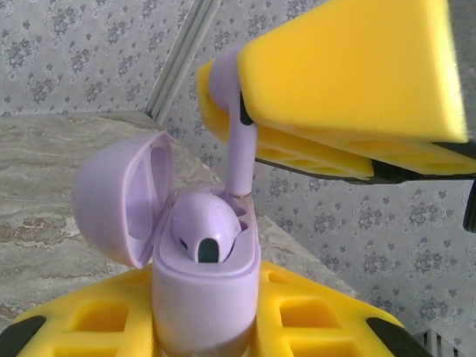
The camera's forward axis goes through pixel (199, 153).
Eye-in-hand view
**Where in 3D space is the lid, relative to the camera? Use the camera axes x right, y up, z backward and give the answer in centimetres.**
(-1.3, -0.6, -5.9)

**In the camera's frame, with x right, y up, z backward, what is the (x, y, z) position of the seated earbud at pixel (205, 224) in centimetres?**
(0.1, -1.3, -6.0)

